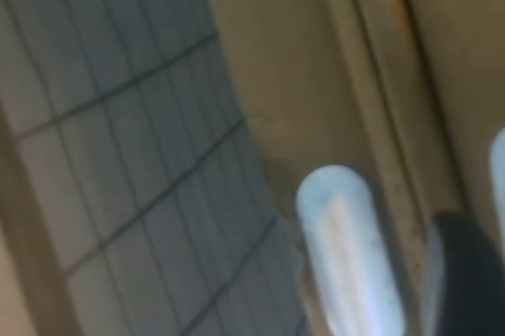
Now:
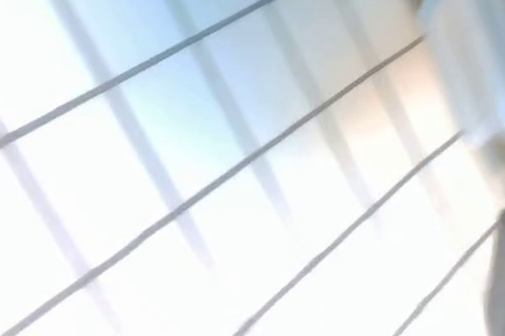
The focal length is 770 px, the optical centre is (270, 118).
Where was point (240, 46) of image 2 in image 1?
out of view
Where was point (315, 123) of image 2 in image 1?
out of view
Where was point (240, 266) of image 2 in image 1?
out of view
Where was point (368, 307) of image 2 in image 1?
out of view
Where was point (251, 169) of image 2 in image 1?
out of view
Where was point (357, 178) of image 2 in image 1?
out of view
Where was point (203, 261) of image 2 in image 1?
out of view
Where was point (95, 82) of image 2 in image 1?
out of view
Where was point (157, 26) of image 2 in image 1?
out of view
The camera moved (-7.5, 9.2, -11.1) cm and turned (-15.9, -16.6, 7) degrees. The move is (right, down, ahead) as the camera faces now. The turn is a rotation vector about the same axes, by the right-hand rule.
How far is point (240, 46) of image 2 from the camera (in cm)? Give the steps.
Match in image 1: out of view, so can't triangulate
Depth ≈ 30.2 cm
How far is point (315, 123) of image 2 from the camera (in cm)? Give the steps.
Match in image 1: out of view, so can't triangulate
Depth ≈ 31.9 cm
